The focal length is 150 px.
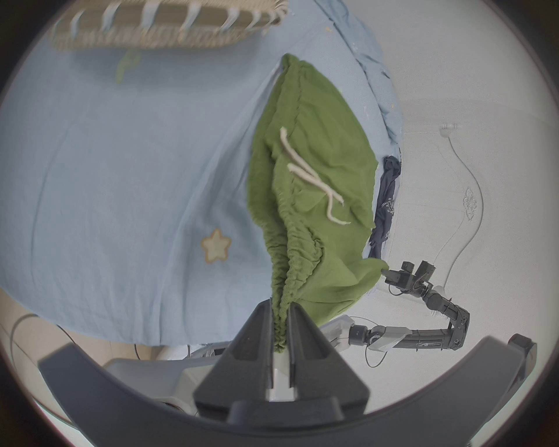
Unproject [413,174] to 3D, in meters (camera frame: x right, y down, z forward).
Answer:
(0.986, -0.362, 0.854)

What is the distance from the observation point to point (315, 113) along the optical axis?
192mm

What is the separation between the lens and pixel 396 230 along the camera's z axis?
0.860 meters

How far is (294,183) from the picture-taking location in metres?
0.174

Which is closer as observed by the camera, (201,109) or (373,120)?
(201,109)

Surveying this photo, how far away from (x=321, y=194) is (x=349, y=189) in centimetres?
10.9

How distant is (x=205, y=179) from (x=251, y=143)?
6.8cm

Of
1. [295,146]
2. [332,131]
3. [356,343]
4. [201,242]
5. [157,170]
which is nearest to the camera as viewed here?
[157,170]

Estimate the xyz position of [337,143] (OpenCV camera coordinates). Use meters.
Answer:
(0.097, -0.136, 0.226)

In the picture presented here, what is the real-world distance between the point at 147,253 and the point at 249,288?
13.0cm

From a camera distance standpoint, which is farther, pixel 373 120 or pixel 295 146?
pixel 373 120

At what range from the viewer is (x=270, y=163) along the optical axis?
16.1 cm

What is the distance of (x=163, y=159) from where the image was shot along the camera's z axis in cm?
10.6

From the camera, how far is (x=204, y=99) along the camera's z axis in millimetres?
114

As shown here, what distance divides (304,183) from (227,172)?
95 mm

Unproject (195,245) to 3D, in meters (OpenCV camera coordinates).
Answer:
(-0.083, 0.021, 0.138)

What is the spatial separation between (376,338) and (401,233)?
721 mm

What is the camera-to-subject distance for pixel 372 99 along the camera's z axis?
46.2 cm

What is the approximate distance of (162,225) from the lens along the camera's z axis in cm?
11.3

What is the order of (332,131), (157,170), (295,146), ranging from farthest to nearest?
(332,131), (295,146), (157,170)

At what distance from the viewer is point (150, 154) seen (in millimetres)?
97

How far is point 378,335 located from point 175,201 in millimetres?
673

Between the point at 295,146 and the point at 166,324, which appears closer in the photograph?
the point at 166,324
